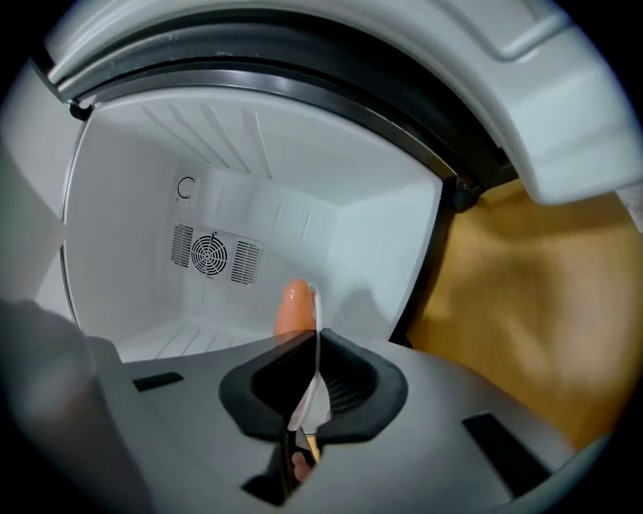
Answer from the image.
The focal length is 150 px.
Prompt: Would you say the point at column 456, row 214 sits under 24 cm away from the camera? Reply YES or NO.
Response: YES

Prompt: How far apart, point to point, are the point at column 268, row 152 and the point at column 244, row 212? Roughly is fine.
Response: Around 16 cm.

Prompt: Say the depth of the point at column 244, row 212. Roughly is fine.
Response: The point at column 244, row 212 sits about 28 cm away.

